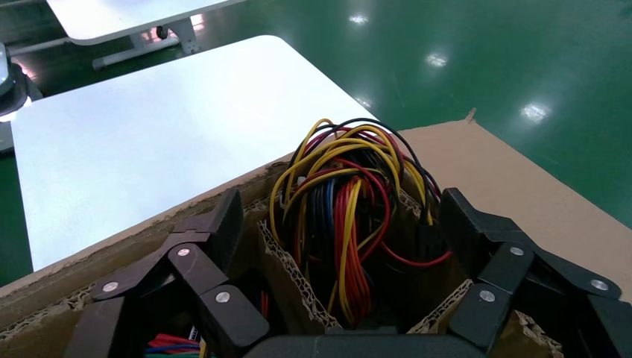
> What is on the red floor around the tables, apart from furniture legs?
The floor is green, not red, and it shows bright reflections of lights.
> Work out how far the white tabletop @ 163,126 is from the camera's viewpoint. In centimetres, please.
about 60.6 cm
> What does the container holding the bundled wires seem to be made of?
It seems to be made of corrugated cardboard.
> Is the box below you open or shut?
The box is open, with its flap folded outward.
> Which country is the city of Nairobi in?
Nairobi is in Kenya.
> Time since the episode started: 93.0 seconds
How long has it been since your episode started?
It has been 93.0 seconds since the episode started.
